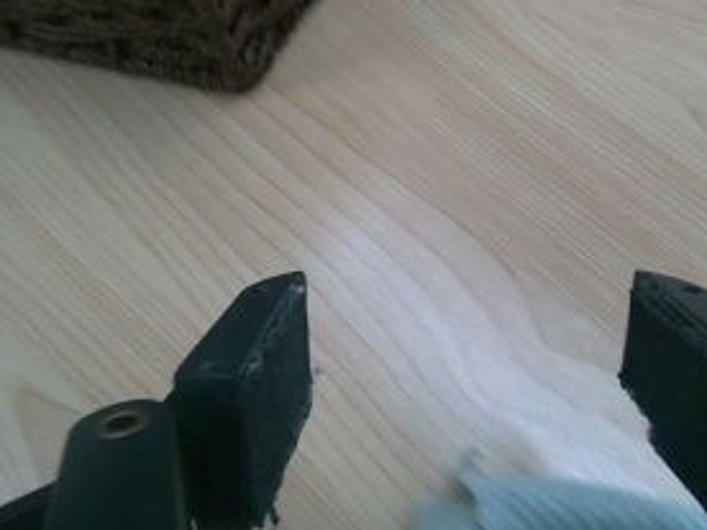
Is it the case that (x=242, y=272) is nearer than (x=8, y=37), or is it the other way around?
(x=242, y=272)

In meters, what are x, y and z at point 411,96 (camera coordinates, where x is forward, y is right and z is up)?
(0.216, 0.023, 0.066)

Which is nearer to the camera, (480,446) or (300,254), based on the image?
(480,446)

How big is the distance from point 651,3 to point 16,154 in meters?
0.26

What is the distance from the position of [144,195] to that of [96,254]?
0.03 m

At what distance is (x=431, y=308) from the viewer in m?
0.17

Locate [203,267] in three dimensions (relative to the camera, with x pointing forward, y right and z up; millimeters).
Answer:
(191, -49, -1)

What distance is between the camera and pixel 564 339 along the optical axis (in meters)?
0.16

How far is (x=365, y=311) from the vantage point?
175 millimetres

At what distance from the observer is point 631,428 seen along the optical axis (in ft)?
0.48

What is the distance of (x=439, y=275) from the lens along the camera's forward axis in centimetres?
17.8

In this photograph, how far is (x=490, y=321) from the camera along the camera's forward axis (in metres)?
0.17

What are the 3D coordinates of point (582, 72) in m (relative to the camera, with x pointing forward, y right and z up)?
(0.211, 0.090, 0.076)

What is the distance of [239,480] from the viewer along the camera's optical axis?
0.228 feet

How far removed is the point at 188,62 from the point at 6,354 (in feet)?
0.39

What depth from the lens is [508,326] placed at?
6.53 inches

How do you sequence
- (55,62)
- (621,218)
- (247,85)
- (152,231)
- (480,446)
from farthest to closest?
1. (55,62)
2. (247,85)
3. (152,231)
4. (621,218)
5. (480,446)

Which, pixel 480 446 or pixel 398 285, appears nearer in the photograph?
pixel 480 446

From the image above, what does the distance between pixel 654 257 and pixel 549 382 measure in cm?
5.6

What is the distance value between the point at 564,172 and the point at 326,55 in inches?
4.30

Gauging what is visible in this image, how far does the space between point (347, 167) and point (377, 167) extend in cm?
1.1

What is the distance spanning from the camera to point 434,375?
16.2 cm

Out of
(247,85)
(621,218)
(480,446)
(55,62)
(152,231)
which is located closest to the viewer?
(480,446)
